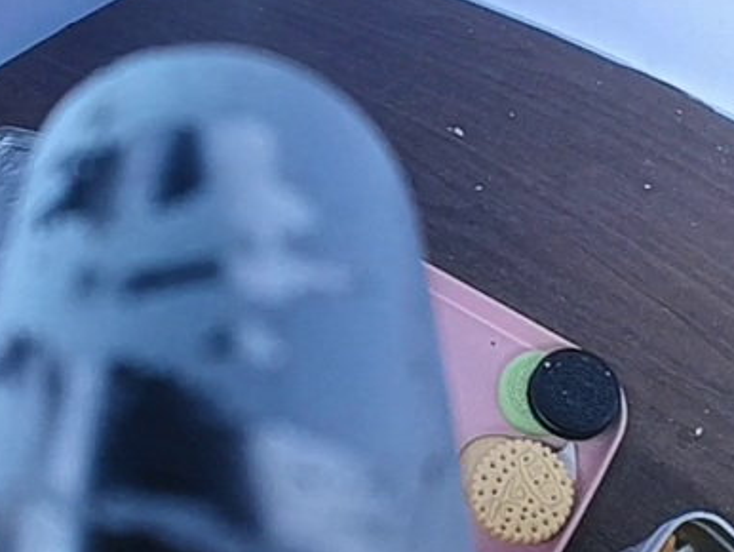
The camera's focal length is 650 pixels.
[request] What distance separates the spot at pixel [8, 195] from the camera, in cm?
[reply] 38.1 centimetres
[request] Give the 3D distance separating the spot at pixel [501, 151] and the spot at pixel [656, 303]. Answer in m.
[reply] 0.148 metres
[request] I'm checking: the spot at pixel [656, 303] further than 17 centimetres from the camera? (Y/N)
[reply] Y
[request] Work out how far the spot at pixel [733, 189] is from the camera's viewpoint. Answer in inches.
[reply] 16.6 inches
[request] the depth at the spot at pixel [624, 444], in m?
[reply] 0.303 metres
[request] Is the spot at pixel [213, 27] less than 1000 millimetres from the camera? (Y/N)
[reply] Y
